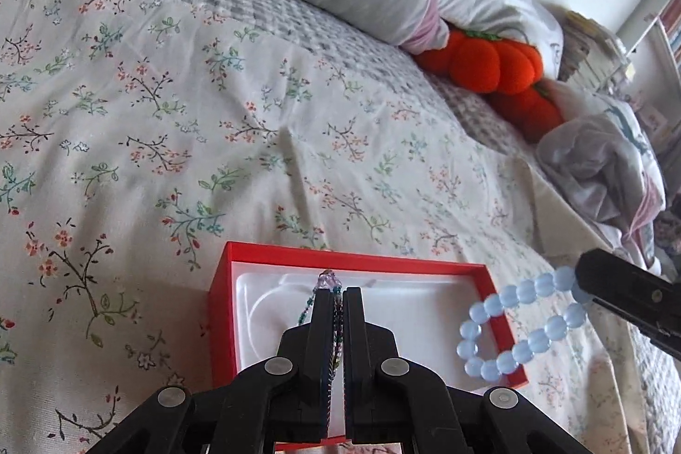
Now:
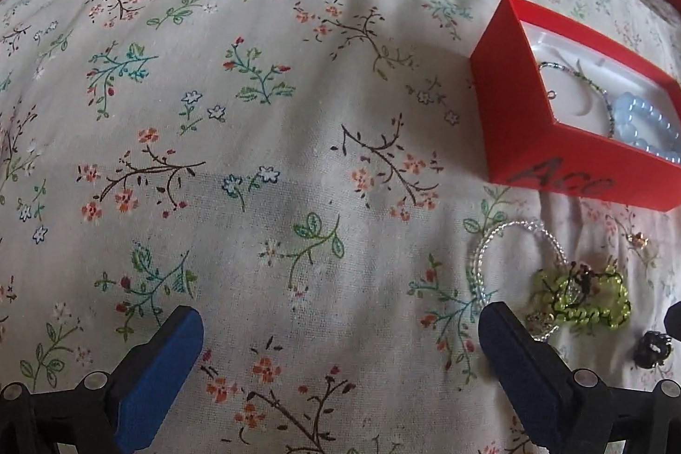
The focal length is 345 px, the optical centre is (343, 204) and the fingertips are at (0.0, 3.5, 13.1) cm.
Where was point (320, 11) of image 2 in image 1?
[50, 238]
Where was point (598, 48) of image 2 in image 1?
[358, 267]
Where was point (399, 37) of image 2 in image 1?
[126, 275]
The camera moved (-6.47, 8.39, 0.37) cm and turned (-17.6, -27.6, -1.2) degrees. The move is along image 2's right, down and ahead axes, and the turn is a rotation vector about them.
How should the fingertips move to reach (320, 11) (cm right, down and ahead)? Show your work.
Same point in image 1: (50, 238)
Lens distortion: too large to triangulate
Estimated depth ~ 18.9 cm
Right of the camera ~ -1.4 cm
Down from the camera ~ -12.0 cm
Offset = (right, down, depth) - fingertips = (-1.4, -12.0, 18.9) - (0.0, 3.5, 13.1) = (-1.4, -15.5, 5.8) cm
Is that point where the fingertips would close? no
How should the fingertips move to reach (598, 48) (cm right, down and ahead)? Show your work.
Same point in image 1: (358, 267)
Lens distortion: too large to triangulate
Estimated depth ~ 16.1 cm
Right of the camera ~ 16.8 cm
Down from the camera ~ -10.3 cm
Offset = (right, down, depth) - fingertips = (16.8, -10.3, 16.1) - (0.0, 3.5, 13.1) = (16.8, -13.8, 3.0) cm
Is that point where the fingertips would close? no
